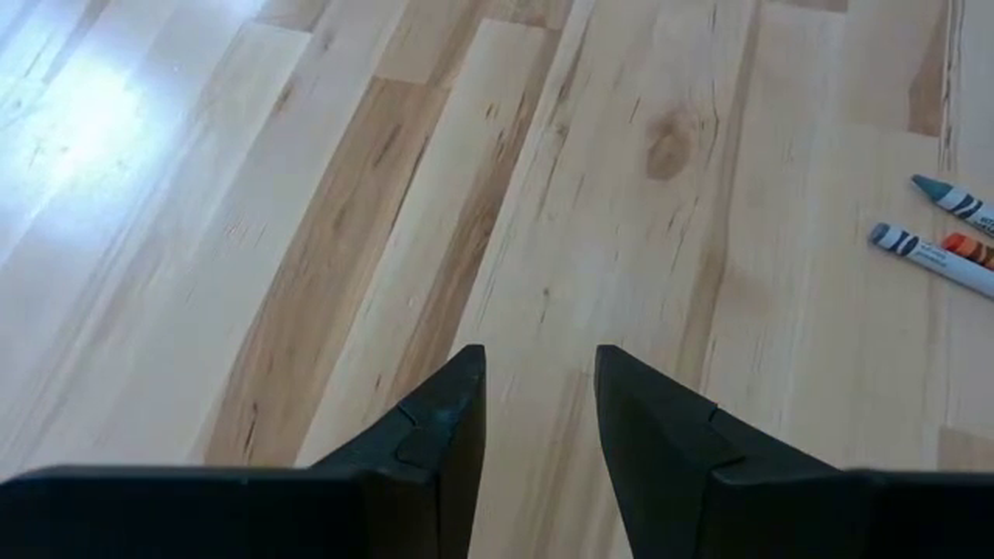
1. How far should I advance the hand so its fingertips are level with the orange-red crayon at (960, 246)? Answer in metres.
Approximately 0.09 metres.
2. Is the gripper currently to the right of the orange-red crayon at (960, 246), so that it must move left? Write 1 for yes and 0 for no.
0
